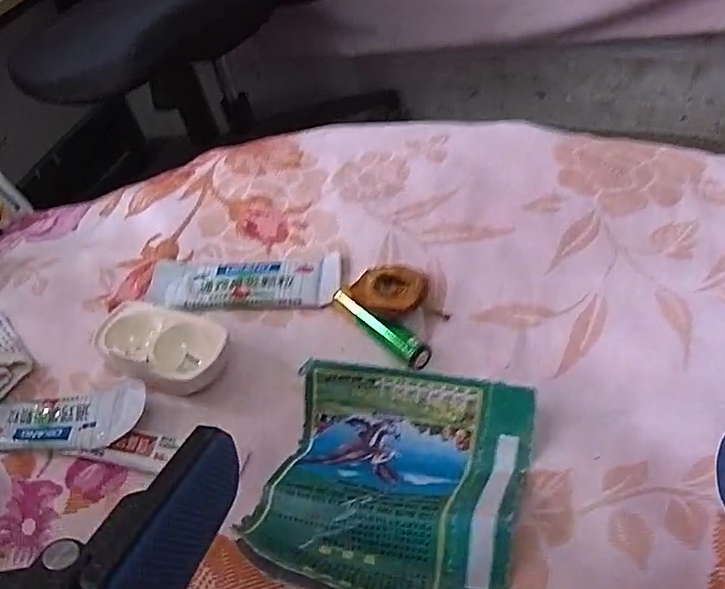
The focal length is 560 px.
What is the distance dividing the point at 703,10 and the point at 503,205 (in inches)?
31.38

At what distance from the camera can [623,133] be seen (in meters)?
0.998

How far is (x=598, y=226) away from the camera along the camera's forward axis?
0.195 m

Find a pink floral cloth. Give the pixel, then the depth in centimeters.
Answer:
[665, 261], 17.6 centimeters

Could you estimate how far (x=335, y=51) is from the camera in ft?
3.312

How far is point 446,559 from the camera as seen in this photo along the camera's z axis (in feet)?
0.401

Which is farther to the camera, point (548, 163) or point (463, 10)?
point (463, 10)

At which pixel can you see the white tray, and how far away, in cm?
(162,348), 19.3 cm

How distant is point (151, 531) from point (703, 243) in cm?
19.3

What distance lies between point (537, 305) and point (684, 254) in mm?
58

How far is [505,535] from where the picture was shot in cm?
12.5

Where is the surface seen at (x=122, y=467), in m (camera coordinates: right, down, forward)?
(-0.079, 0.055, 0.163)

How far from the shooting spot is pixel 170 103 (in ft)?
2.611

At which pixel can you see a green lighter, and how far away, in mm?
[386, 329], 188 mm

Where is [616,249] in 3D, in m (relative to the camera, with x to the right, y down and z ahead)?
(0.090, -0.016, 0.186)

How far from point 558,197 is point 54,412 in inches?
8.21

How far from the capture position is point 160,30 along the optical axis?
503 mm

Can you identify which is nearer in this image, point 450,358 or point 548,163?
point 450,358

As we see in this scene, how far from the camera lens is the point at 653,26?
2.475 ft

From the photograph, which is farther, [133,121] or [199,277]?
[133,121]
